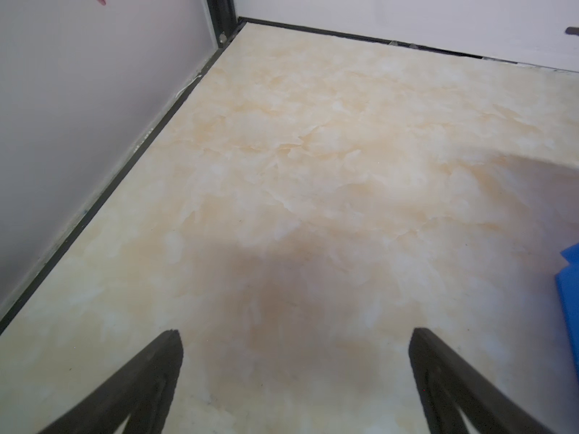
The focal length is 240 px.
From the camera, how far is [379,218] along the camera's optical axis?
198mm

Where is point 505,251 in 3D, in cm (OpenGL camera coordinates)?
(16.3, -2.4, -18.2)

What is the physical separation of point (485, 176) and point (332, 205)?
14.1cm

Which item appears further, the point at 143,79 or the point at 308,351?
the point at 143,79

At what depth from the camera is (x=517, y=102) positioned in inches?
10.34

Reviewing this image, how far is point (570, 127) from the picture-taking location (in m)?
0.244

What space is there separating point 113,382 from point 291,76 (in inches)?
12.00

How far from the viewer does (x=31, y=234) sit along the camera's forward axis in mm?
216

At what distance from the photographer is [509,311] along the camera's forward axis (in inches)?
6.47

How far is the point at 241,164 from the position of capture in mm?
227

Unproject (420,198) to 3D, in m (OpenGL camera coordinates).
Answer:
(0.112, 0.015, -0.206)

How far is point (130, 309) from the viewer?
0.554 ft

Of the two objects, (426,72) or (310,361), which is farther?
(426,72)

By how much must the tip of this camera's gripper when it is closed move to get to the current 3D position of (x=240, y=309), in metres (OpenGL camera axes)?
(-0.033, -0.011, -0.072)

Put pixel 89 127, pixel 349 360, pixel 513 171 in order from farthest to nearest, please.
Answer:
pixel 89 127, pixel 513 171, pixel 349 360

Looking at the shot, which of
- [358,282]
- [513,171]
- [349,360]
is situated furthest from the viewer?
[513,171]

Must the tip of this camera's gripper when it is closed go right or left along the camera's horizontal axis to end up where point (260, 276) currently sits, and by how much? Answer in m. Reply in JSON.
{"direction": "left", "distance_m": 0.021}

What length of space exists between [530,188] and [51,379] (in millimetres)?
375

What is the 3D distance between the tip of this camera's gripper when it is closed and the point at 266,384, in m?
0.071

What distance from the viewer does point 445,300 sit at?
16.8 cm

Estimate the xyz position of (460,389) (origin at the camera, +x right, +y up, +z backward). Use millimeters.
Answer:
(48, -45, -69)

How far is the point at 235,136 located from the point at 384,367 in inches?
8.61

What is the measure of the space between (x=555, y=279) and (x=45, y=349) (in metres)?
0.347

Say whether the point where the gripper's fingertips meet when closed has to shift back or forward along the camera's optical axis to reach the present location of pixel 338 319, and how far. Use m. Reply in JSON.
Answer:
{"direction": "forward", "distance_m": 0.069}

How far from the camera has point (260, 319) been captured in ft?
0.541

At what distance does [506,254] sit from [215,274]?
0.217 m
